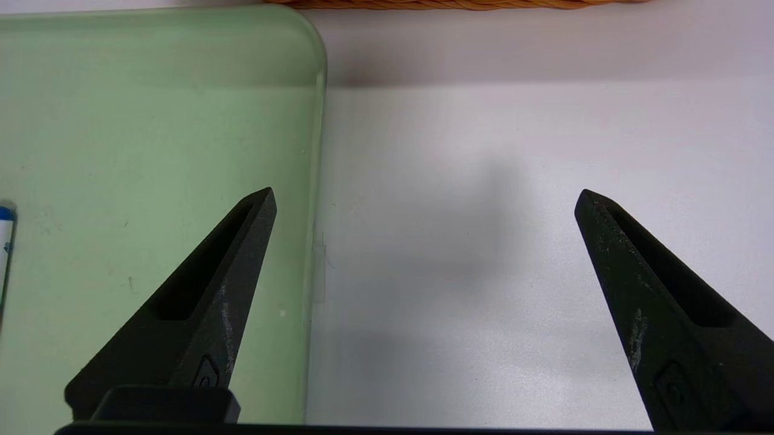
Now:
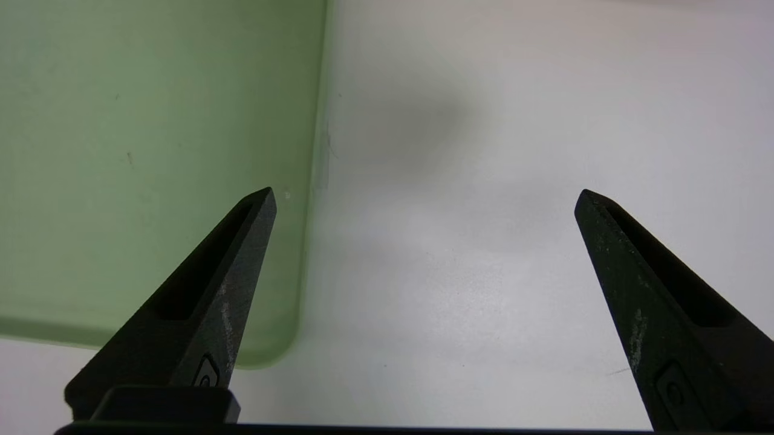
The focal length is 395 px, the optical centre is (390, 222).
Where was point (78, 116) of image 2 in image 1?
[88, 246]
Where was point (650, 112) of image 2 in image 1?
[678, 183]
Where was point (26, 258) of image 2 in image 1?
[19, 396]
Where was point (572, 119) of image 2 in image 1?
hidden
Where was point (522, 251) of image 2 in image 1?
[557, 359]
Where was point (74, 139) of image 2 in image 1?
[82, 268]
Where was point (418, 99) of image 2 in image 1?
[412, 198]
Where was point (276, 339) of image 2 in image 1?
out of view
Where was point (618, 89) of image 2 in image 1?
[633, 163]
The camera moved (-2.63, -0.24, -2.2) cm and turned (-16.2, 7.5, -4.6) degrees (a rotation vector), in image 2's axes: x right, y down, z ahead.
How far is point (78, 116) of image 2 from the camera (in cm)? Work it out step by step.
Match in image 1: (88, 246)
Lens distortion: small
Corrected for the turn = (88, 246) rotated by (16.2, -7.5, 4.6) degrees = (-13, 98)
Shift in x = -13 - 78 = -91 px
Pixels from centre = -13 - 390 = -403 px
Depth = (focal length · move right - pixels from centre · move ahead) / shift = (395 · (-2.63) - (-403) · (-2.2)) / (-91) = (-1038.85 - 886.6) / (-91) = -1925.45 / (-91) = 21.2 cm
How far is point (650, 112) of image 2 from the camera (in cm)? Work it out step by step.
Match in image 1: (678, 183)
Lens distortion: small
Corrected for the turn = (678, 183) rotated by (16.2, -7.5, 4.6) degrees = (626, 94)
Shift in x = 626 - 650 = -24 px
Pixels from centre = 626 - 390 = 236 px
Depth = (focal length · move right - pixels from centre · move ahead) / shift = (395 · (-2.63) - 236 · (-2.2)) / (-24) = (-1038.85 - (-519.2)) / (-24) = -519.65 / (-24) = 21.7 cm
